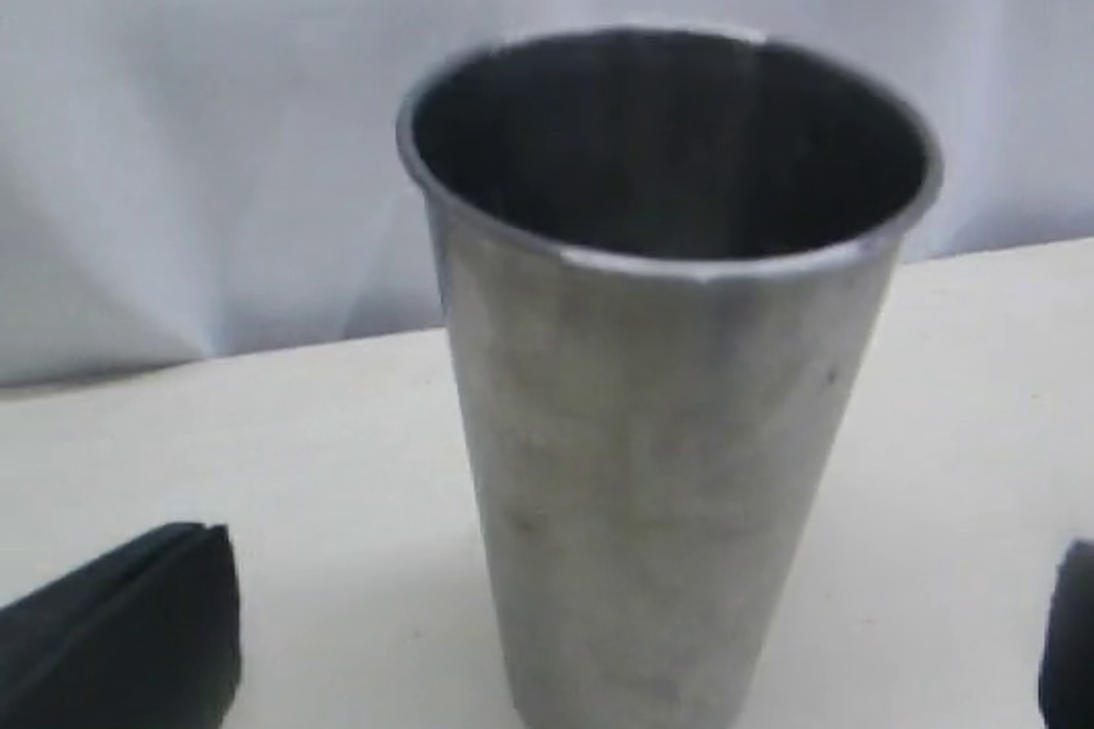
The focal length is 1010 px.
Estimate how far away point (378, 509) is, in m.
0.299
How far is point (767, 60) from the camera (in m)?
0.198
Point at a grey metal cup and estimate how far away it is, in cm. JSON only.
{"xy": [660, 384], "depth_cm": 16.0}
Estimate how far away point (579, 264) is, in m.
0.142
